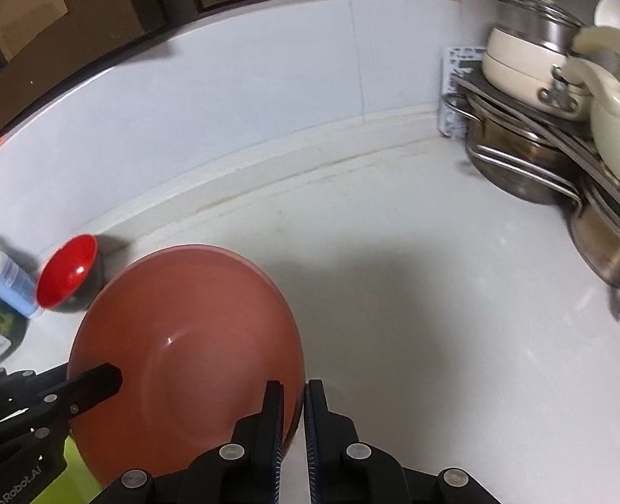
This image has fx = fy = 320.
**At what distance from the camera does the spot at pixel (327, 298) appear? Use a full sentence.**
The spot at pixel (327, 298) is at a depth of 31.8 cm.

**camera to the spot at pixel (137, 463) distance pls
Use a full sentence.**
Looking through the camera, the spot at pixel (137, 463) is about 11.9 cm away.

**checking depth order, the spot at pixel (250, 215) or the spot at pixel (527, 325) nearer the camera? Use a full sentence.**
Of the spot at pixel (250, 215) and the spot at pixel (527, 325), the shallower in depth is the spot at pixel (527, 325).

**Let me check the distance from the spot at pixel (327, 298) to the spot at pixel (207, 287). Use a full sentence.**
The distance separating the spot at pixel (327, 298) and the spot at pixel (207, 287) is roughly 17.7 cm.

